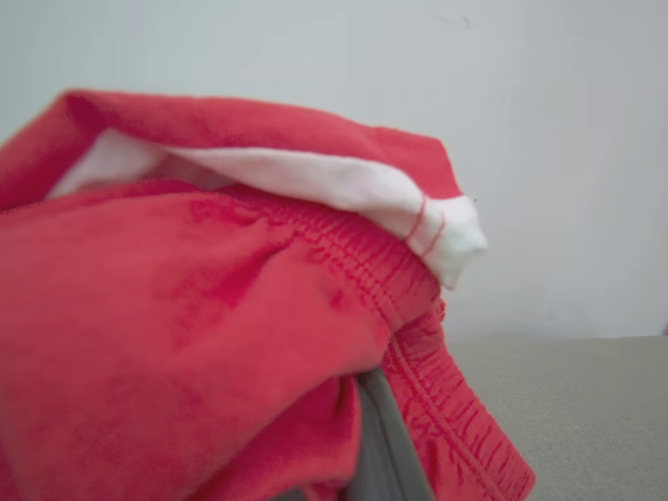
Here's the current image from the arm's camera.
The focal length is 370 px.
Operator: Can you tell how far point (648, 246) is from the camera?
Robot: 86.4cm from the camera.
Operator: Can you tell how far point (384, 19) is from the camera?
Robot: 59.2cm from the camera.
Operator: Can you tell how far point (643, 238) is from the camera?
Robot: 85.2cm from the camera.
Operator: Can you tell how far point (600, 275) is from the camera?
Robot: 85.5cm from the camera.
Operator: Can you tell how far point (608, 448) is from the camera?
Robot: 33.1cm from the camera.
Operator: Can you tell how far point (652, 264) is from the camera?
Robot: 89.0cm from the camera.
